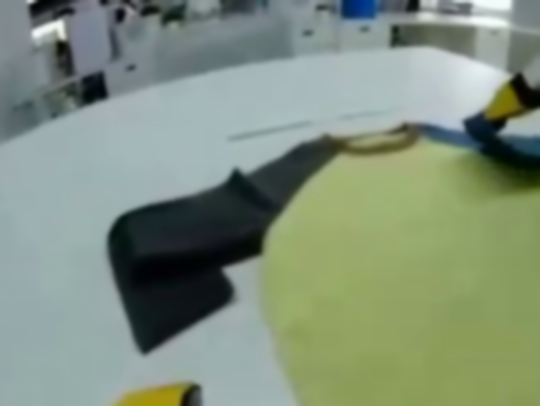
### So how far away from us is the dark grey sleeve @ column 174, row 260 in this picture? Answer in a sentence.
Its depth is about 0.296 m.

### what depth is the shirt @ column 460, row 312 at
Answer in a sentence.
It's about 0.211 m away.

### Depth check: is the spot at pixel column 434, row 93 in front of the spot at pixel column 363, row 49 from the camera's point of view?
yes

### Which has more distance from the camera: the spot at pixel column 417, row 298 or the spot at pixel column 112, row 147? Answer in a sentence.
That's the spot at pixel column 112, row 147.

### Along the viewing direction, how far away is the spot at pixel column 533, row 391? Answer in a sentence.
The camera is 0.148 m from the spot at pixel column 533, row 391.

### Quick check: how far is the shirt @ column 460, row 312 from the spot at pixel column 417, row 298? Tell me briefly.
Best guess: 0.032 m.

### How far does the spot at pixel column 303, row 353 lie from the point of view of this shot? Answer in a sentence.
It's 0.214 m away.

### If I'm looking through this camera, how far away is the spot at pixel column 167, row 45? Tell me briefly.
1.064 m.

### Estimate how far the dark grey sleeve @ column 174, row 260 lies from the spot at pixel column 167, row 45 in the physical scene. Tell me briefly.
Estimated: 0.975 m.

